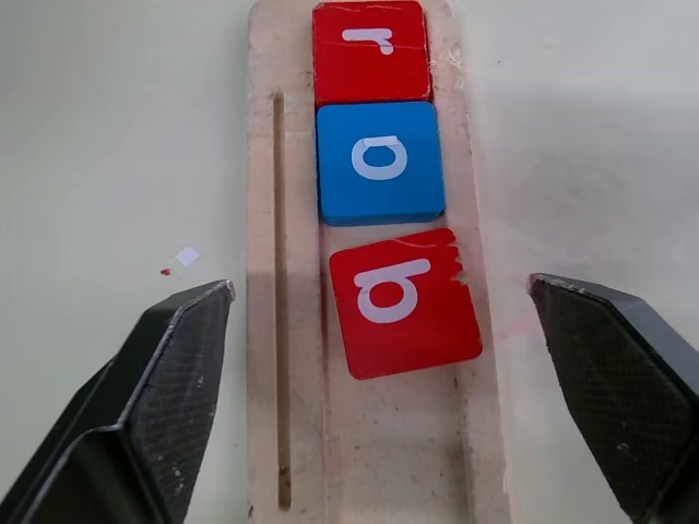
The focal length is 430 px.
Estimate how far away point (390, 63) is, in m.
0.113
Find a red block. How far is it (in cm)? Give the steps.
Location: (406, 311)
Opposite edges: (338, 317), (468, 291)
Apparent span = √((468 − 338)² + (317 − 291)²) = 133 px
Actual span ≈ 3.0 cm
Depth = focal length × actual span ÷ apparent span = 430 × 3.0 ÷ 133 = 9.7 cm
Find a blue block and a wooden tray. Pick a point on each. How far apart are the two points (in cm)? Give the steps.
Blue block: pixel (379, 158), depth ≈ 10.6 cm
Wooden tray: pixel (401, 448), depth ≈ 9.6 cm
Difference in the image plane ≈ 6.7 cm
Depth difference = 10.6 − 9.6 = 1.0 cm
Total distance = √(difference in the image plane² + depth difference²) = √(6.7² + 1.0²) = 6.8 cm
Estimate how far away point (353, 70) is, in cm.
11.3
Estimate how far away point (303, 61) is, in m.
0.119
